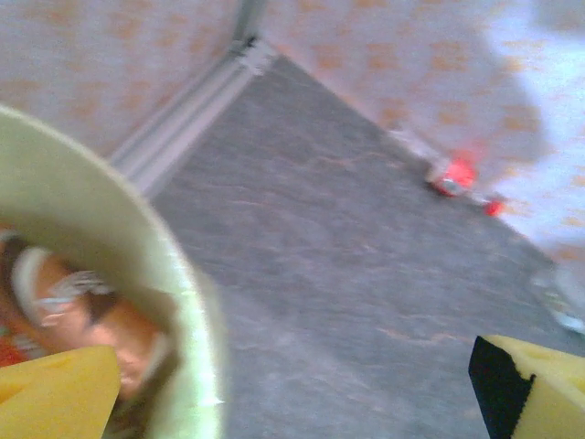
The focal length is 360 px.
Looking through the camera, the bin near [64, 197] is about 8.4 inches away.
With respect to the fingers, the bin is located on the left.
